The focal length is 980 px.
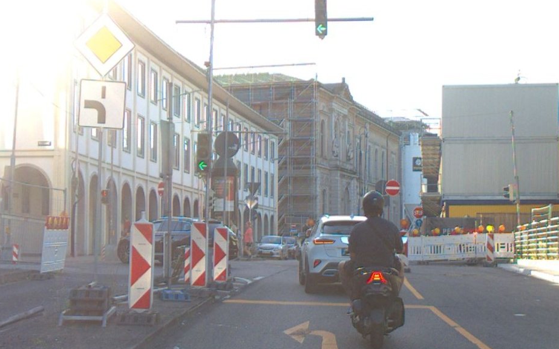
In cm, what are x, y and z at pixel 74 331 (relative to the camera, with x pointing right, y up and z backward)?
(-233, -170, -1106)

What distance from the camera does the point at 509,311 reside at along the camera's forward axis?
1573 centimetres

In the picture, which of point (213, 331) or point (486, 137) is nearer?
point (213, 331)

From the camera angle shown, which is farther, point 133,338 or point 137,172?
point 137,172

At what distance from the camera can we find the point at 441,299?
1796cm

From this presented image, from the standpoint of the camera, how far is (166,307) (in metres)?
13.8

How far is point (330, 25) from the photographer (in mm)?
20966

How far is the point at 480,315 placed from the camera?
48.9 ft

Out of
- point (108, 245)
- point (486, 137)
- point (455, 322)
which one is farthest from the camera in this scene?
point (486, 137)

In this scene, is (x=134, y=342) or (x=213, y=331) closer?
(x=134, y=342)

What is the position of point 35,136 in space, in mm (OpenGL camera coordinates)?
(-10500, 1552, -42188)

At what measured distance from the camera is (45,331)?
10869 millimetres

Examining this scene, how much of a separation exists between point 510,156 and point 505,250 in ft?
42.1

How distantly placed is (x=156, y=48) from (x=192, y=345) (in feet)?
149

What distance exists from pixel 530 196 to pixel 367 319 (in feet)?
137

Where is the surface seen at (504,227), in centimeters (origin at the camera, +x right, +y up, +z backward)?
(908, -203, -3933)

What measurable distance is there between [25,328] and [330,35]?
1154 cm

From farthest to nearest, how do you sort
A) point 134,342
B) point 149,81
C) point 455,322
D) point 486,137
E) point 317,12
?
point 149,81 → point 486,137 → point 317,12 → point 455,322 → point 134,342

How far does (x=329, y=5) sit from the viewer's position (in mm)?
21215

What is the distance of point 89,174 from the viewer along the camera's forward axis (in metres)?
45.0

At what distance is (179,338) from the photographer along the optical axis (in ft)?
37.9

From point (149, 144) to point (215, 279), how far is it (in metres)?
36.8

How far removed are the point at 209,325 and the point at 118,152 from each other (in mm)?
37898
